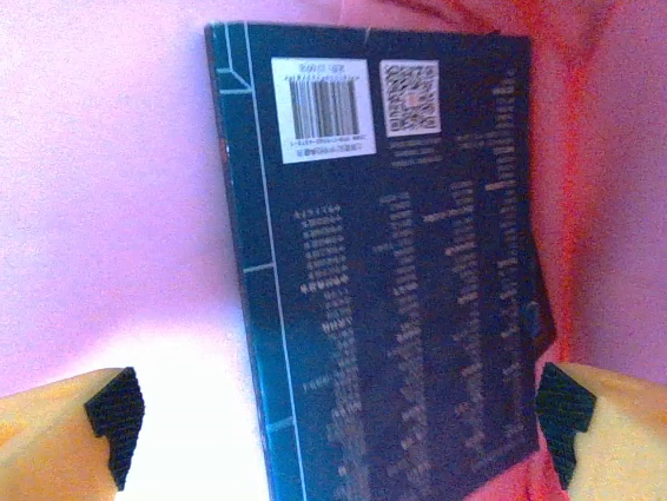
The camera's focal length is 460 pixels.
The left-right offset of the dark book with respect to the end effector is 2.2 cm right.
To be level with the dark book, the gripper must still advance 7.0 cm.
